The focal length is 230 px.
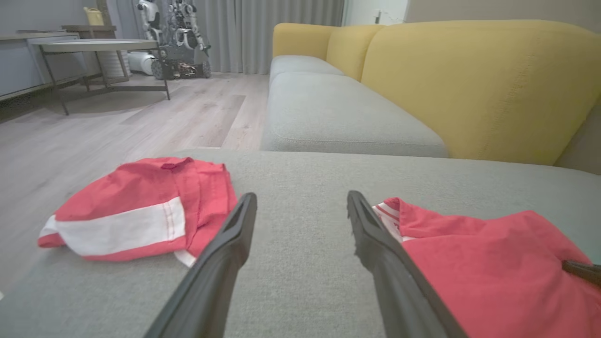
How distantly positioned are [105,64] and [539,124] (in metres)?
3.378

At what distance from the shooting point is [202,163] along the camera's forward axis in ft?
1.022

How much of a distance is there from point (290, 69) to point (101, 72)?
1860mm

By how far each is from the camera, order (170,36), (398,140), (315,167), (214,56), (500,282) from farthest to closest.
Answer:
1. (214,56)
2. (170,36)
3. (398,140)
4. (315,167)
5. (500,282)

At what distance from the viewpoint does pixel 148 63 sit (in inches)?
107.10

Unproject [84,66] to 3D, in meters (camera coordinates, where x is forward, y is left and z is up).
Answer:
(1.998, 1.979, 1.036)

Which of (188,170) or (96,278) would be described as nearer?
(96,278)

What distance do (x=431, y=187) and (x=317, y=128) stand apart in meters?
0.366

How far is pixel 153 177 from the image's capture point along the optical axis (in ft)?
0.809

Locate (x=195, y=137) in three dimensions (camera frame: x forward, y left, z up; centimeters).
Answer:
(137.9, 63.4, 25.4)

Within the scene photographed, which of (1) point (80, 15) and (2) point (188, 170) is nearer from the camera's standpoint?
(2) point (188, 170)

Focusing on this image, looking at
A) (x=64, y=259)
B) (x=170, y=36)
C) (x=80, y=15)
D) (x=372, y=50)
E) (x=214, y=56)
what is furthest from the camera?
(x=214, y=56)

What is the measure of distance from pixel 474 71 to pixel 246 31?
3.360 metres

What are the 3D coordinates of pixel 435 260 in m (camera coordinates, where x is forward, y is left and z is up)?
(0.223, -0.132, -0.080)

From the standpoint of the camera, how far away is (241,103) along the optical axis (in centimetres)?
204.1

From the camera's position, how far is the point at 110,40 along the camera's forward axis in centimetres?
172.3

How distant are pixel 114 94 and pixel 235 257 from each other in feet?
8.996

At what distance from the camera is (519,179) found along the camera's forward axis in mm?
413

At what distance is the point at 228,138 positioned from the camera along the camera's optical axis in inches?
54.67

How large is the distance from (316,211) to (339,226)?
37 mm

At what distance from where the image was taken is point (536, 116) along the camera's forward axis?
57.1cm

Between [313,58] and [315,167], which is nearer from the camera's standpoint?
[315,167]

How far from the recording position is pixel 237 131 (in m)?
1.487
